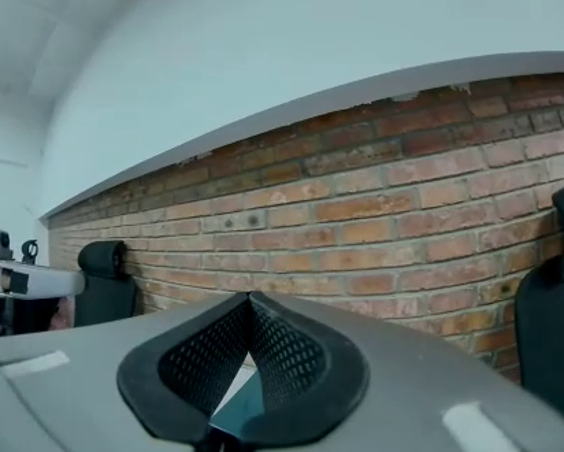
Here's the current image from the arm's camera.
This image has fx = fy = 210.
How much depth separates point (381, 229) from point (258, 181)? 10.3 centimetres
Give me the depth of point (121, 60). 67.8 centimetres
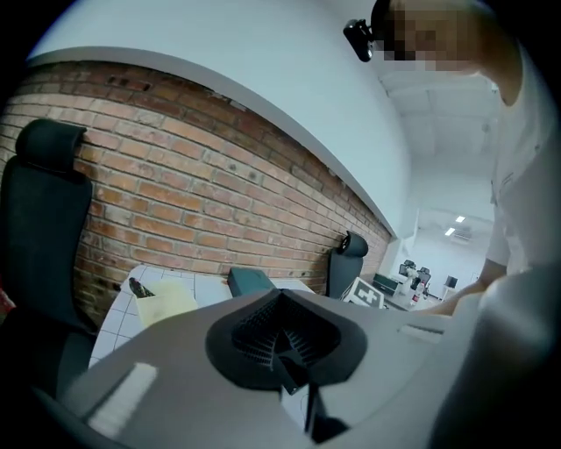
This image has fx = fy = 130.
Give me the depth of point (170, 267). 40.4 centimetres
